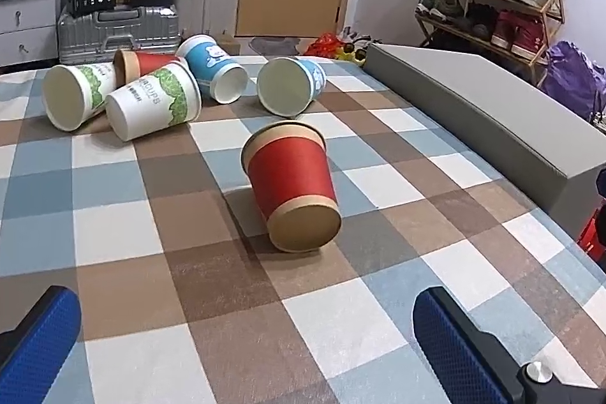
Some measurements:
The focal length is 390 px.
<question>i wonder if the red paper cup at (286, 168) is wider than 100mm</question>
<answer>no</answer>
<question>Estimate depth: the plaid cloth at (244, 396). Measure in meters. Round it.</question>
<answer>around 0.19m</answer>
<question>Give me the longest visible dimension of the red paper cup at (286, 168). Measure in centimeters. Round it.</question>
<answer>around 10cm</answer>
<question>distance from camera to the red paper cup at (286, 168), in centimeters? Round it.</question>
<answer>around 28cm</answer>
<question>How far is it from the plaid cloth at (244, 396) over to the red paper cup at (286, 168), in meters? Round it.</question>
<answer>around 0.16m</answer>
